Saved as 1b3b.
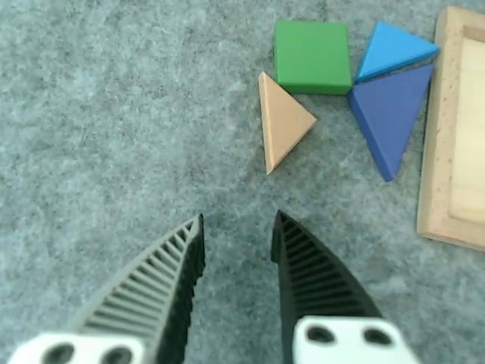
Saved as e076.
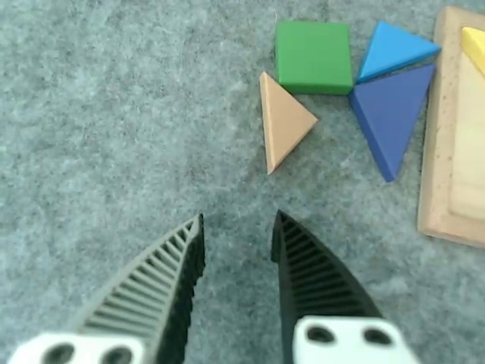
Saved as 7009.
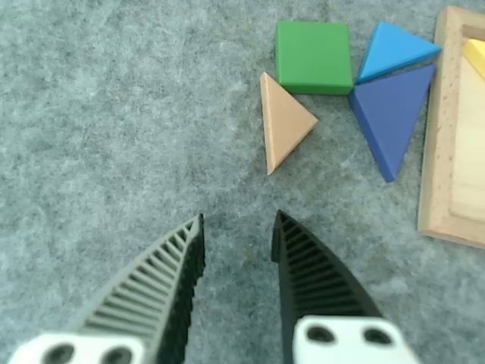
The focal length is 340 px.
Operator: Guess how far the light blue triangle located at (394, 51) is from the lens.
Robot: 6.6 in
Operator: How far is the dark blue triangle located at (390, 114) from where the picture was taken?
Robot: 6.3 in
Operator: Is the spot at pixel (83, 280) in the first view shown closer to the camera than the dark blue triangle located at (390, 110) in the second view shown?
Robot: Yes
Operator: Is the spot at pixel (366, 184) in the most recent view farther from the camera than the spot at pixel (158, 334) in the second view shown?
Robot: Yes
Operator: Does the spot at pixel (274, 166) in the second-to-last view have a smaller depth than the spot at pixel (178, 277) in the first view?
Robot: No
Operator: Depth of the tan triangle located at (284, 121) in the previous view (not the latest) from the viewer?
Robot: 6.0 in
